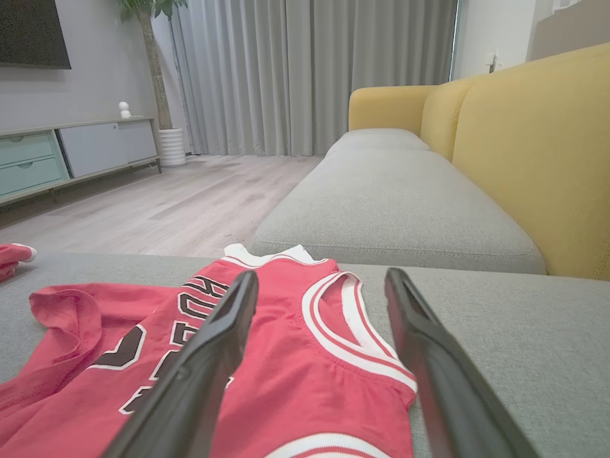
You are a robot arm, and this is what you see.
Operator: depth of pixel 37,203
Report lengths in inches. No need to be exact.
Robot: Around 89 in
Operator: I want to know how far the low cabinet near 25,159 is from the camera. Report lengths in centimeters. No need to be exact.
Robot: Around 190 cm
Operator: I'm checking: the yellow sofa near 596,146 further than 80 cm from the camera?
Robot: No
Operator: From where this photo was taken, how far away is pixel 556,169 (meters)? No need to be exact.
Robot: Around 0.56 m
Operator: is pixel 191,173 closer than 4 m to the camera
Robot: Yes
